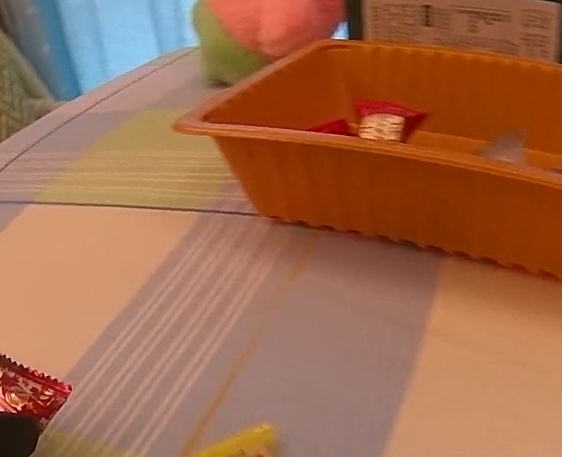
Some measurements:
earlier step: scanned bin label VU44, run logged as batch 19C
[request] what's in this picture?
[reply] An orange plastic tray with a few wrapped items in it sits on a plaid cloth, with a couple more small wrapped items lying outside it.
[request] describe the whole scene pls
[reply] A ribbed orange plastic tray holding a few small wrapped items sits on a surface covered in plaid and striped cloth. A red wrapped item is at the lower left next to something black, and a yellow item pokes in at the bottom edge. Behind the tray are a fuzzy pink and green object, a panel with a printed label and some blue fabric.
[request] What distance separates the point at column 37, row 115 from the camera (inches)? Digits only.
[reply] 47
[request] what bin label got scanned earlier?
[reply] VU44
